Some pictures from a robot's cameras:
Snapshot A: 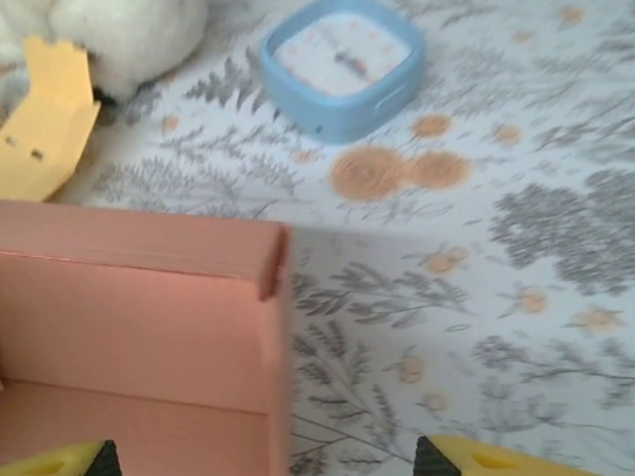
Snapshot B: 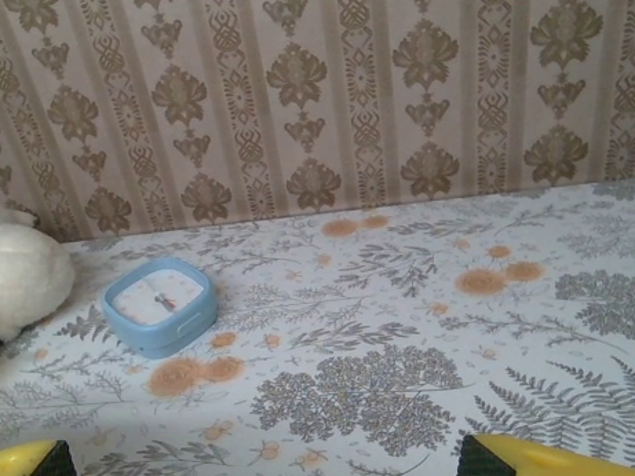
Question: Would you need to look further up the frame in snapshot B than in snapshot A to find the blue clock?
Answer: no

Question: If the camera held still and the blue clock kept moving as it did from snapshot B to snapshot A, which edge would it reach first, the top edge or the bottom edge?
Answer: the top edge

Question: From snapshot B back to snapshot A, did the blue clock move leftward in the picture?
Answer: no

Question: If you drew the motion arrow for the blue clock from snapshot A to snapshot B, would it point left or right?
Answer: left

